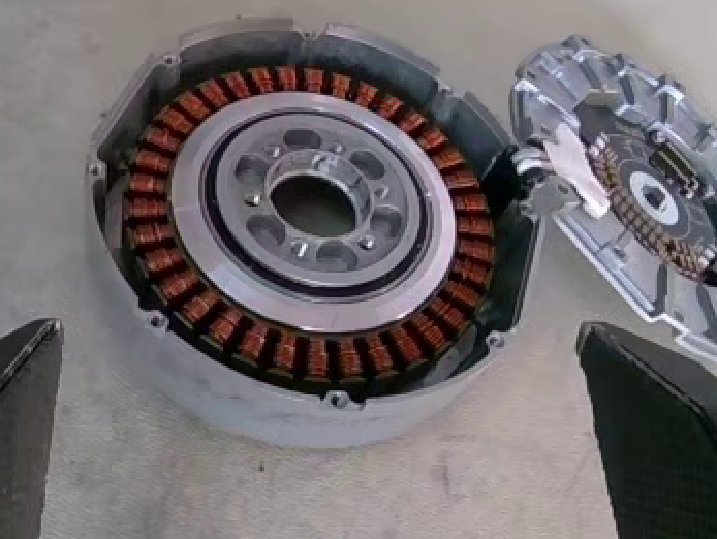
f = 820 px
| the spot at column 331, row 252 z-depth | 0.168 m |
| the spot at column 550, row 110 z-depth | 0.207 m |
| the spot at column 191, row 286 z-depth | 0.152 m |
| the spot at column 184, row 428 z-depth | 0.159 m |
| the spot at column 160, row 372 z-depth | 0.151 m |
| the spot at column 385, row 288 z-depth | 0.167 m |
